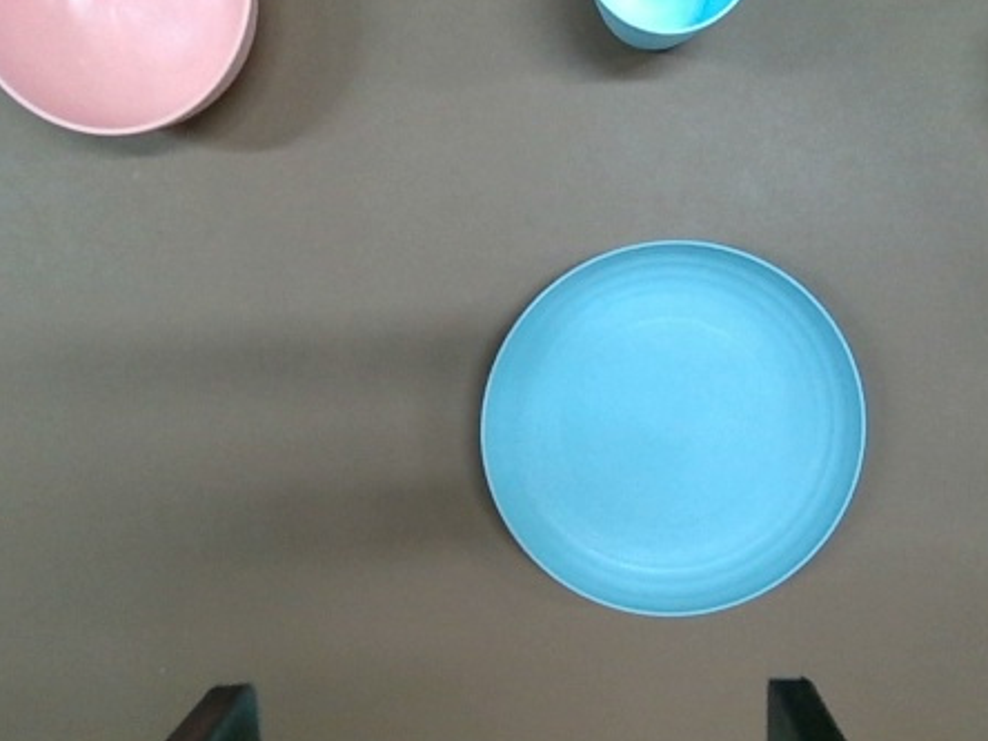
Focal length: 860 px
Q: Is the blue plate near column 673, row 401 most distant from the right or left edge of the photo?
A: left
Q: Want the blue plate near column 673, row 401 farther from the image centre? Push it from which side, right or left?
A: left
